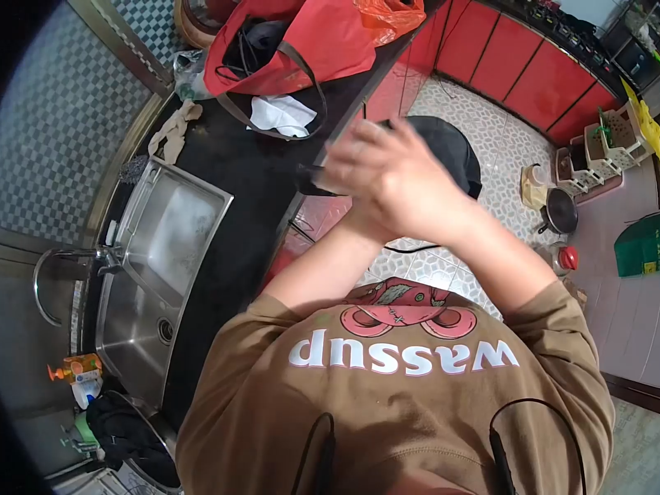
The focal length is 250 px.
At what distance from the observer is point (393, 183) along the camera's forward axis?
0.676 ft

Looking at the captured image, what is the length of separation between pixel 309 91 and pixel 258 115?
14.7 cm

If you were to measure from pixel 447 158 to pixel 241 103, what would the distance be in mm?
558

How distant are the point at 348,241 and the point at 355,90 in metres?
0.475

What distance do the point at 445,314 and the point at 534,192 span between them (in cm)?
150.6

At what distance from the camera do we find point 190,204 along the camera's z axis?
27.87 inches

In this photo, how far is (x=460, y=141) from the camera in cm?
25.0

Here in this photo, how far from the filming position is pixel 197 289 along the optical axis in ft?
1.742

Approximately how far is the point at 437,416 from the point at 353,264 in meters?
0.198

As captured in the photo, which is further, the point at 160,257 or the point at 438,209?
the point at 160,257

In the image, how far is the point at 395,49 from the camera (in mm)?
579

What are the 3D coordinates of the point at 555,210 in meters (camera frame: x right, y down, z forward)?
(1.406, -0.244, 1.112)

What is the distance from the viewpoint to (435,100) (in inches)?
53.33

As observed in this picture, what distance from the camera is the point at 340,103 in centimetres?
55.4

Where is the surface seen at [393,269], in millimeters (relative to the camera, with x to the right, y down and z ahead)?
(336, 119, 1316)

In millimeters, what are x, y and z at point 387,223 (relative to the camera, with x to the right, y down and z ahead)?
(54, -23, 236)

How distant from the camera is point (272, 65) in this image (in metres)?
0.370

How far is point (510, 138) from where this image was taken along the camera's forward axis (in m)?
1.241

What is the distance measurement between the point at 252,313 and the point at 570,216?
1.810m
